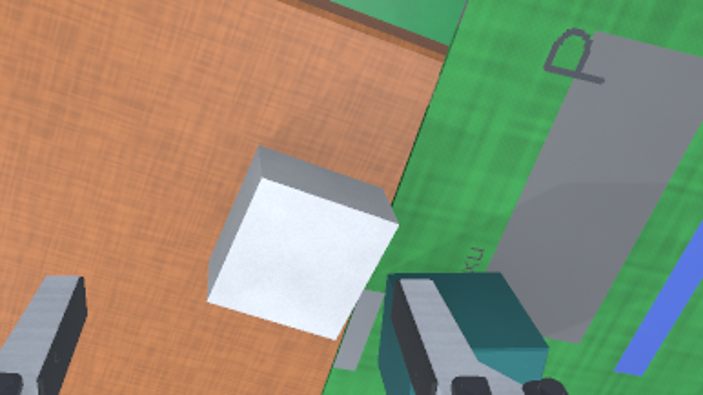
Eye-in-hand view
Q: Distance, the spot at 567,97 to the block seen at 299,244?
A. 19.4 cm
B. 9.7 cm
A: B
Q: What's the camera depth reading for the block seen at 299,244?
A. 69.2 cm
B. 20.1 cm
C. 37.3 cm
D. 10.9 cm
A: B
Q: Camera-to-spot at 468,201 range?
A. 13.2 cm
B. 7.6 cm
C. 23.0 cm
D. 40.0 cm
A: C
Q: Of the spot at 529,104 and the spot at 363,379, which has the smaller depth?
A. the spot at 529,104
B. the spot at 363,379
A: A
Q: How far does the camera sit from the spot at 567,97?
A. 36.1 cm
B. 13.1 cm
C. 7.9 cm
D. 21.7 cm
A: D
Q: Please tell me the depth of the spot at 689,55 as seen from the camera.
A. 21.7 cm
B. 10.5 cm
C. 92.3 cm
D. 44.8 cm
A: A
